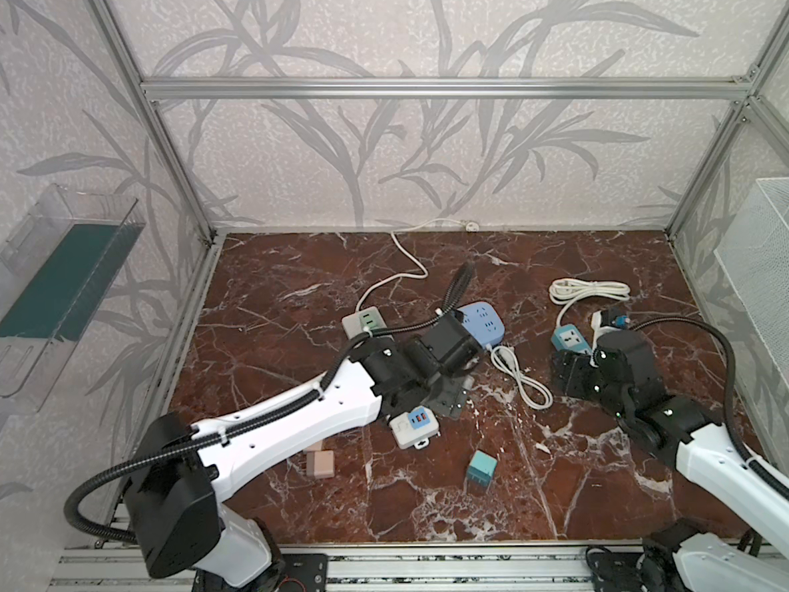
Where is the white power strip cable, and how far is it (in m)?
(400, 278), 1.150 m
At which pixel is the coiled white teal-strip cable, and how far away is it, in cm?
(564, 291), 109.9 cm
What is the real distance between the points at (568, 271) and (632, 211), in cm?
26.4
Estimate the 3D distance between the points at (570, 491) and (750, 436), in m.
0.371
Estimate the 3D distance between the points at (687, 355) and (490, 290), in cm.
43.1
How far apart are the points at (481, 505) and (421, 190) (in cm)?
71.3
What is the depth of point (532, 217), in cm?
127.3
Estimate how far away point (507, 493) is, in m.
0.846
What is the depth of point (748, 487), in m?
0.499
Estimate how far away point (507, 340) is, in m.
1.042
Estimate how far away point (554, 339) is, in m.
1.025
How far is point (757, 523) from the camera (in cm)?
49.9
